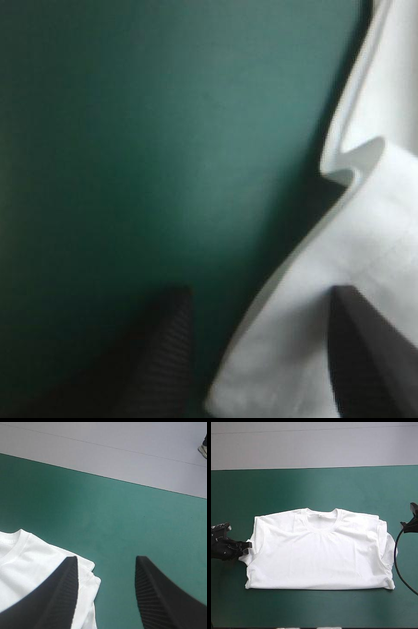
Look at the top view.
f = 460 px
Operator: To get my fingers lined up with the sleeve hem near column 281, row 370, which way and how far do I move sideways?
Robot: 0.4 centimeters right
